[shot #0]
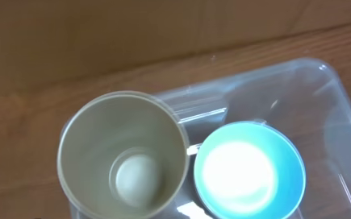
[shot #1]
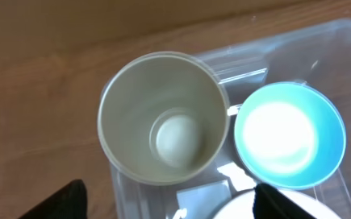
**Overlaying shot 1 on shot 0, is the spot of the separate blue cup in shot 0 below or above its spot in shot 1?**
below

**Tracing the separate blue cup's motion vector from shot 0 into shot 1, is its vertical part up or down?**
up

